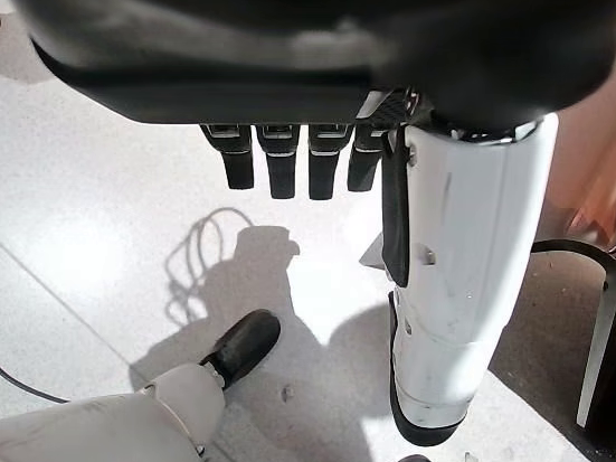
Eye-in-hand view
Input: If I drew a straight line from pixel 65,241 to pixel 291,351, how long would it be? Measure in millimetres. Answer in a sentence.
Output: Between pixel 65,241 and pixel 291,351, the distance is 321 mm.
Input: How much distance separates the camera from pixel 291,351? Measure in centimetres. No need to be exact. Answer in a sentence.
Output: Pixel 291,351 is at a depth of 47 cm.
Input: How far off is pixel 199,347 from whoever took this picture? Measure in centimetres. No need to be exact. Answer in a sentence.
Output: The camera is separated from pixel 199,347 by 45 cm.
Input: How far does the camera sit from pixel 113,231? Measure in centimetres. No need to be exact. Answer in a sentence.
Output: Pixel 113,231 has a depth from the camera of 47 cm.
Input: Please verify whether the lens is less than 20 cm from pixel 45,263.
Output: Nope
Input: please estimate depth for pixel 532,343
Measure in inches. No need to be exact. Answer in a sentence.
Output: Pixel 532,343 has a depth from the camera of 20 in.
